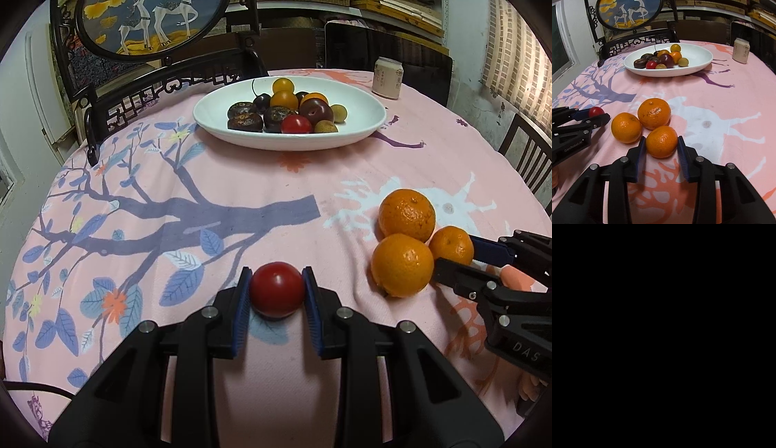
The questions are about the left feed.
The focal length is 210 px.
### Find the depth of the spot at pixel (356, 234). In cm, please. Just the number.
14.6

### The tabletop @ (241, 179): less than 9.4 centimetres from camera? Answer yes or no.
no

### Which object has the greater depth, the spot at pixel (139, 188) or the spot at pixel (135, 316)?
spot at pixel (139, 188)

### the depth at the spot at pixel (349, 104)? In cm, please. Just the number.
28.4

### Identify the one closer to the camera: the spot at pixel (248, 340) or the spot at pixel (285, 101).
spot at pixel (248, 340)

### I want to know how far the spot at pixel (349, 104) is from the tabletop @ (241, 179). In cm, please. Just the number.
22.6

### Find the distance between the spot at pixel (140, 310) and the camera. In cm, please. Just the number.
11.1

